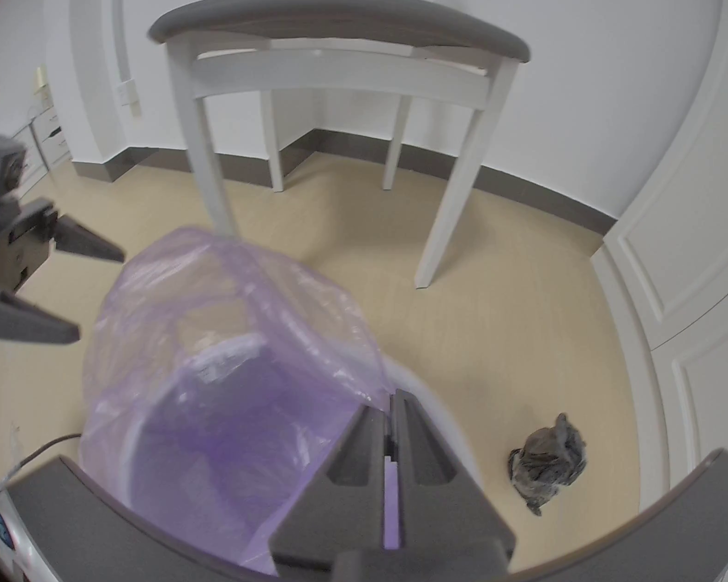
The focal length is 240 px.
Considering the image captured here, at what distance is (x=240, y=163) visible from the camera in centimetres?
61.6

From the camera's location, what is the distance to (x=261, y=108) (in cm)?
47.8

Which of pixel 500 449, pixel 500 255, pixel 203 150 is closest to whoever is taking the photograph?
pixel 203 150

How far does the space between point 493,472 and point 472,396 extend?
133 mm

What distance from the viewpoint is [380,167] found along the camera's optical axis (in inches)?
30.70

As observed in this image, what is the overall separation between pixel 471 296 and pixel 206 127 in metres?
0.536

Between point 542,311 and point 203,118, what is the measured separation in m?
0.701

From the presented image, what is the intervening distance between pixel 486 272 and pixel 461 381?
28.2 centimetres

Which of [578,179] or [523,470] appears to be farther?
[578,179]

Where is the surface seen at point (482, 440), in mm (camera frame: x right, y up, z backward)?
(186, -247, -327)

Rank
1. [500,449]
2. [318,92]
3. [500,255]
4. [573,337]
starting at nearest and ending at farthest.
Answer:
[500,449]
[573,337]
[500,255]
[318,92]

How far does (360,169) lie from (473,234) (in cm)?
44.2

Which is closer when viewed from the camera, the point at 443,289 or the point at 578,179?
the point at 443,289

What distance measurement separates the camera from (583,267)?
0.576m

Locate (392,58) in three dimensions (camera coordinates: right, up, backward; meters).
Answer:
(0.021, 0.218, -0.163)

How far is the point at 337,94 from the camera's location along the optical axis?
2.093ft

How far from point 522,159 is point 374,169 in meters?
0.516

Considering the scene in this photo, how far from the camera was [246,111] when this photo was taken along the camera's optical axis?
1.625 feet

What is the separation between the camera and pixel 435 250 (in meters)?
0.402

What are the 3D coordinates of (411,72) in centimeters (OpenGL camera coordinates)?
(4.2, 21.3, -17.4)

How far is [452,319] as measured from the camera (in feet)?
1.488

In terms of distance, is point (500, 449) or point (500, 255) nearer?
point (500, 449)

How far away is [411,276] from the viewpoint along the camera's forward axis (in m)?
0.509
